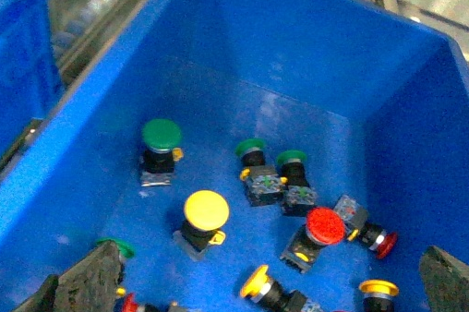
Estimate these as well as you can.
Which side of the red button near [325, 226], right or left from the camera's view, is farther from the upright yellow button near [207, 210] for a hand to reach in?
A) right B) left
Answer: A
Were the red button near [325, 226] moved across to the gripper's other side, would it appear right of the gripper in the image?
A) yes B) no
Answer: B
